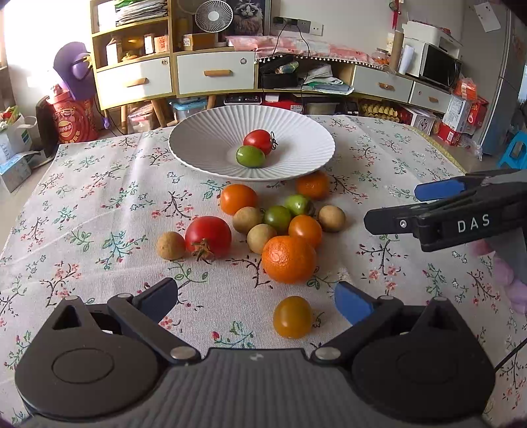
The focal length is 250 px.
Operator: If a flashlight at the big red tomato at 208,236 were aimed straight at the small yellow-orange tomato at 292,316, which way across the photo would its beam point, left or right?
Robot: right
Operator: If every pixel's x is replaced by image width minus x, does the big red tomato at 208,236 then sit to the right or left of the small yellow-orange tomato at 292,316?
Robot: right
